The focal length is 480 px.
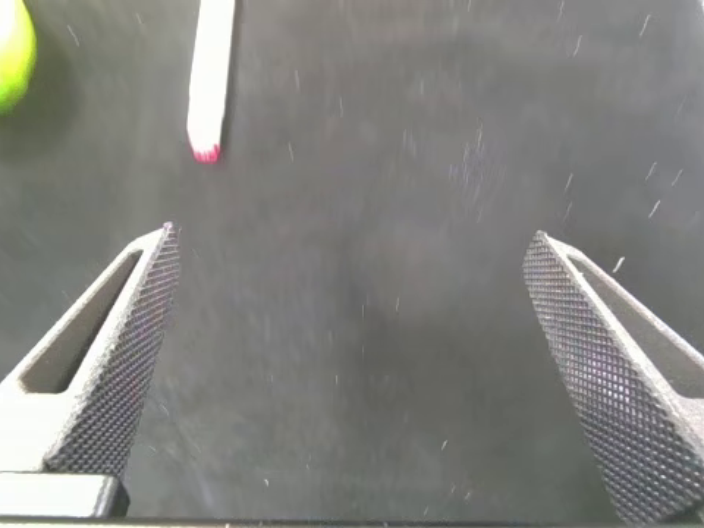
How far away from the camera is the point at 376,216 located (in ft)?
0.82

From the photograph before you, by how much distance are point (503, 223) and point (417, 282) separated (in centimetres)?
5.9

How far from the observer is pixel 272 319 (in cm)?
22.3

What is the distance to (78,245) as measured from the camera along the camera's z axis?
228mm

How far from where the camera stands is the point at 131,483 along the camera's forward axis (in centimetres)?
19.0

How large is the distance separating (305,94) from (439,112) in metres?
0.08

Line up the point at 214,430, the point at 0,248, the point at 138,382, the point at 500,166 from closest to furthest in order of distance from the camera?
the point at 138,382, the point at 214,430, the point at 0,248, the point at 500,166

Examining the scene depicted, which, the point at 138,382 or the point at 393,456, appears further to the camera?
the point at 393,456

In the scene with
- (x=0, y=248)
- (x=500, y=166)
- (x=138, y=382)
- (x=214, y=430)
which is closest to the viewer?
(x=138, y=382)

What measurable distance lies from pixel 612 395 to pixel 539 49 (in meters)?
0.28

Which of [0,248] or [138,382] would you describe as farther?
[0,248]

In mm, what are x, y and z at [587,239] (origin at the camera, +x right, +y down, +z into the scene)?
(121, -12, 256)

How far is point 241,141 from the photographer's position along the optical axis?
10.30 inches

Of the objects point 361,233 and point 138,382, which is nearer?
point 138,382

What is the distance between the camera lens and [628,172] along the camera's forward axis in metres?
0.28

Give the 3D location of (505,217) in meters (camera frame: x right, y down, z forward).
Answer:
(0.080, -0.024, 0.257)

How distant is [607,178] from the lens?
0.896 feet

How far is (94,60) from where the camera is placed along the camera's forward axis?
0.902 ft

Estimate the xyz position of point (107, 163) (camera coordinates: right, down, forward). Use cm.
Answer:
(-13.2, -5.4, 24.8)

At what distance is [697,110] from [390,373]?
0.25 metres

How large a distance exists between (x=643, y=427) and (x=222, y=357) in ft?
0.56

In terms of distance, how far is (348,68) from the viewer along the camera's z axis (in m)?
0.29

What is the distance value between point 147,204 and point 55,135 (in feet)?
0.23
